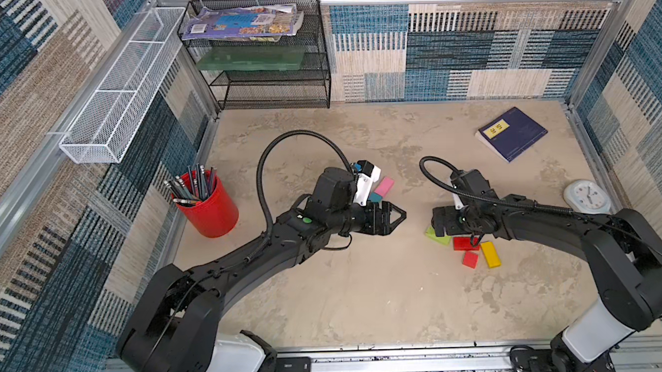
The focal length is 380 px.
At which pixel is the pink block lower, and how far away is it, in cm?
(385, 184), 103.4 cm
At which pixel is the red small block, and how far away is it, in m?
(470, 259), 0.905 m
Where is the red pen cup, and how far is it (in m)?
(198, 194), 0.903 m
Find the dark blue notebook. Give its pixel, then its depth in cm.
(513, 132), 114.8 cm
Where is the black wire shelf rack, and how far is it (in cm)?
(250, 53), 103.9 cm
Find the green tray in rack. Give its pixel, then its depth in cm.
(267, 58), 102.9 cm
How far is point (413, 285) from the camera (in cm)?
87.2
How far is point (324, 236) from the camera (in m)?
0.648
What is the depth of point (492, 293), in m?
0.856
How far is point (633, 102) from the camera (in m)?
0.987
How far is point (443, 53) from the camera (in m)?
1.139
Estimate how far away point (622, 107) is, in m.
1.036
